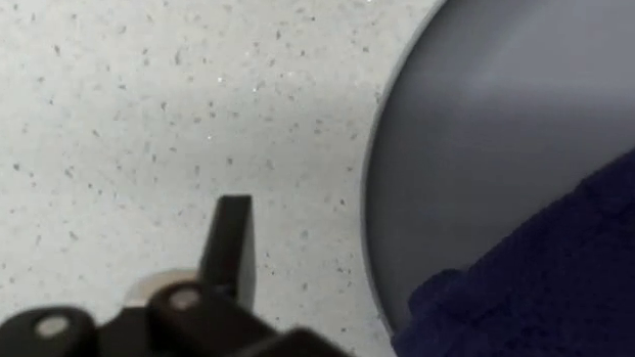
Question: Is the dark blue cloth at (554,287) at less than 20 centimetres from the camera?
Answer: No

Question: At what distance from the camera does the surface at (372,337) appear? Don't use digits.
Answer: Thirty-three centimetres

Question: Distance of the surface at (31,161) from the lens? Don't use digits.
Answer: Thirty-one centimetres

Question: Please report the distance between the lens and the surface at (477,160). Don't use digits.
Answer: Thirty centimetres

